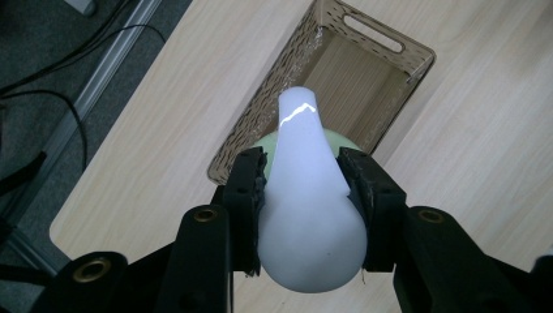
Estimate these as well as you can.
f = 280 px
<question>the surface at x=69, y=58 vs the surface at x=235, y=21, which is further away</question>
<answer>surface at x=69, y=58</answer>
